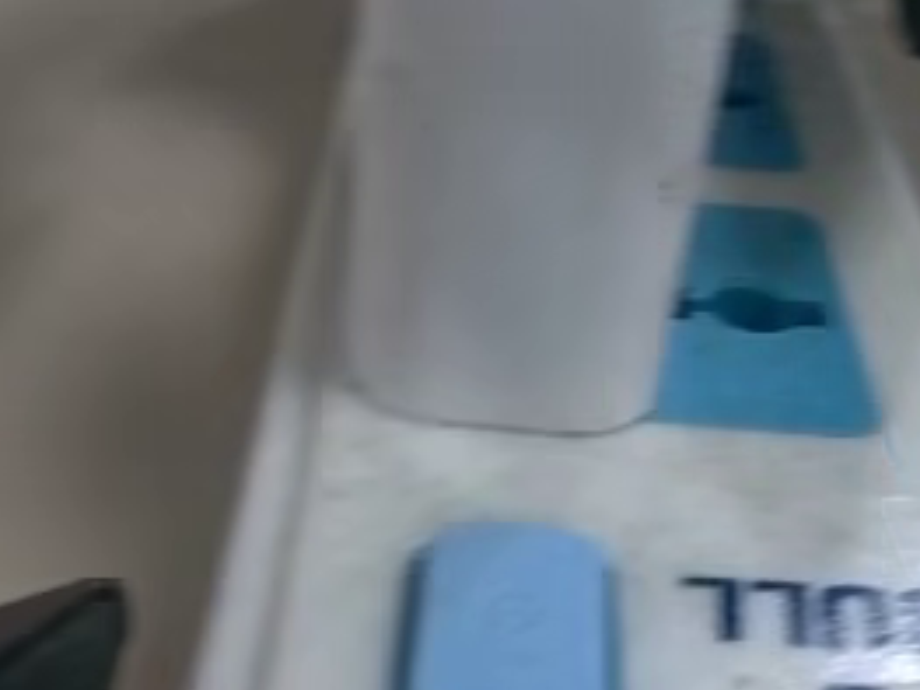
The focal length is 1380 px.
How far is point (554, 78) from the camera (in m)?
0.09
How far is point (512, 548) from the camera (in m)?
0.09
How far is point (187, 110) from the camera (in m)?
0.20
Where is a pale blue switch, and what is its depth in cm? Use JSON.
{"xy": [508, 625], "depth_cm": 8.5}
